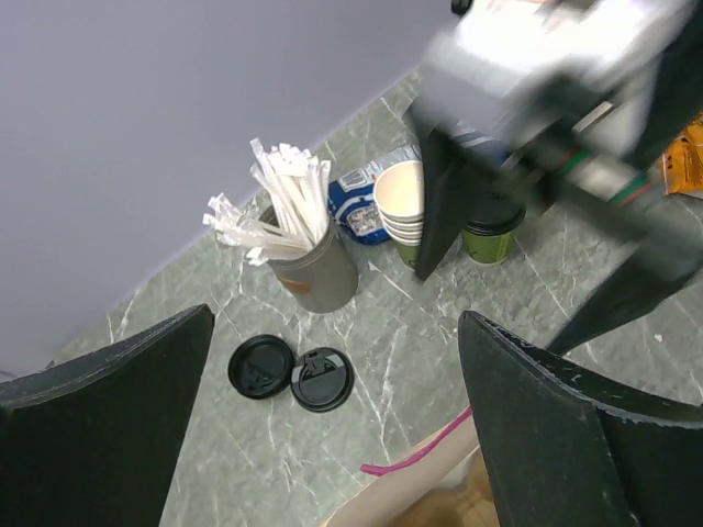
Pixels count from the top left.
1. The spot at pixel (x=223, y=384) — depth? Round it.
63 centimetres
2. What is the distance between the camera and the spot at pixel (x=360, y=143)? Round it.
82 centimetres
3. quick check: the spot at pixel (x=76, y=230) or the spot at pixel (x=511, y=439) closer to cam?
the spot at pixel (x=511, y=439)
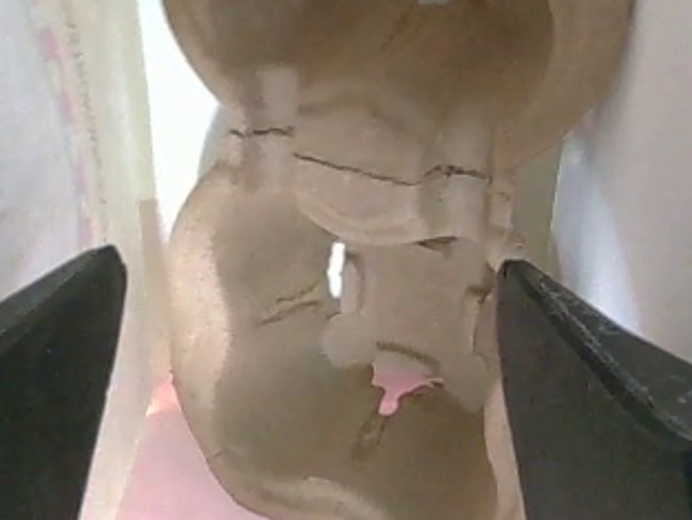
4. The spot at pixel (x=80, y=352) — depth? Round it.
13 centimetres
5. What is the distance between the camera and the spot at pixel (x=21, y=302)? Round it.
12 centimetres
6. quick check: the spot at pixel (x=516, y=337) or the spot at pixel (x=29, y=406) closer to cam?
the spot at pixel (x=29, y=406)
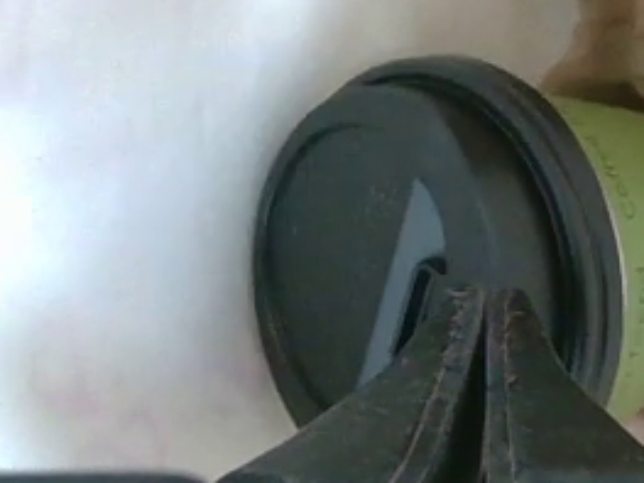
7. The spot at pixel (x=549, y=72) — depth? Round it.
29 centimetres
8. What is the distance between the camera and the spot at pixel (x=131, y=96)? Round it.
26 centimetres
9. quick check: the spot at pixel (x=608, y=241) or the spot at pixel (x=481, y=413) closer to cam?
the spot at pixel (x=481, y=413)
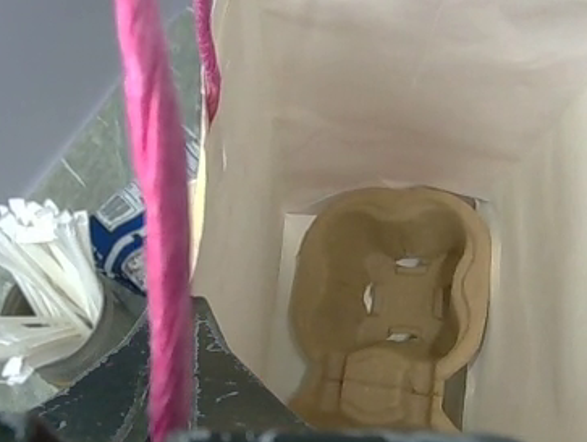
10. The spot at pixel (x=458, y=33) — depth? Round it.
21 centimetres
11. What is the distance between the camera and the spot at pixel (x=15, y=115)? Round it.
75 centimetres
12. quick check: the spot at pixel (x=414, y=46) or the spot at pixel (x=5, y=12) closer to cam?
the spot at pixel (x=414, y=46)
